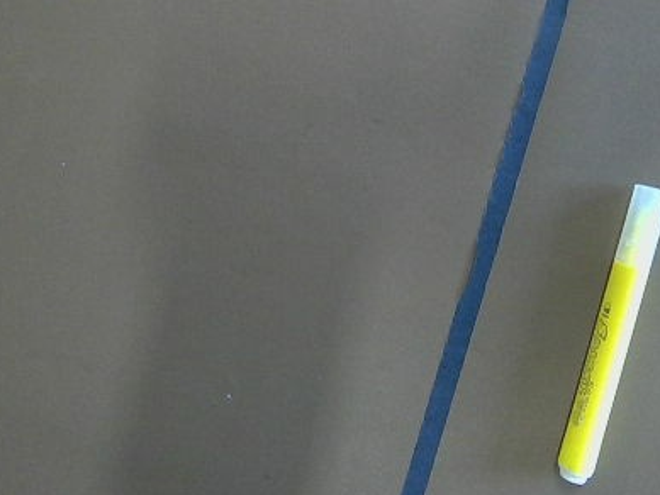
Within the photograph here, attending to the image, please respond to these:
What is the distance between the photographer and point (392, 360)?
358 mm

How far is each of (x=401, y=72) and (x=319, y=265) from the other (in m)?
0.095

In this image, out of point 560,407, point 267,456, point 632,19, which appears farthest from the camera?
point 267,456

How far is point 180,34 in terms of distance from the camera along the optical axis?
1.174 ft

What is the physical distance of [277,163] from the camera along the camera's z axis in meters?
0.357

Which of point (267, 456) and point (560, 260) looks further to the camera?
point (267, 456)

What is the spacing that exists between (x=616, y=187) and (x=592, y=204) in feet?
0.042

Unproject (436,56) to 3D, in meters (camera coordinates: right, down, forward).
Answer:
(0.047, -0.085, 0.341)

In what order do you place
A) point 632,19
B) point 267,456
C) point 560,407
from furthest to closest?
point 267,456, point 560,407, point 632,19

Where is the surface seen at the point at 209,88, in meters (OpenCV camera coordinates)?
(-0.055, -0.072, 0.358)

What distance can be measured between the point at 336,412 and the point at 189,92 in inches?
6.32

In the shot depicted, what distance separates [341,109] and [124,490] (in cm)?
20.3

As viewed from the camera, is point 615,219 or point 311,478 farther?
point 311,478

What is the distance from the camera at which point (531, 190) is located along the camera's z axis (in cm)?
34.1

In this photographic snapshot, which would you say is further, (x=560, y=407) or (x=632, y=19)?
(x=560, y=407)

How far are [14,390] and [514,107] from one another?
0.871ft

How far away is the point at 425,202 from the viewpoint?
1.143ft

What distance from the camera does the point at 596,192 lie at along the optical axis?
0.337 metres

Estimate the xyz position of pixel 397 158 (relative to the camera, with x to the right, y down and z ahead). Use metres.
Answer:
(0.030, -0.040, 0.348)

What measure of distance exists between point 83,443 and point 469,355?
183 millimetres

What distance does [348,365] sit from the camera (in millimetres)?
361

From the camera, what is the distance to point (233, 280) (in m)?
0.365

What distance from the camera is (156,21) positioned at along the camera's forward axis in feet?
1.178
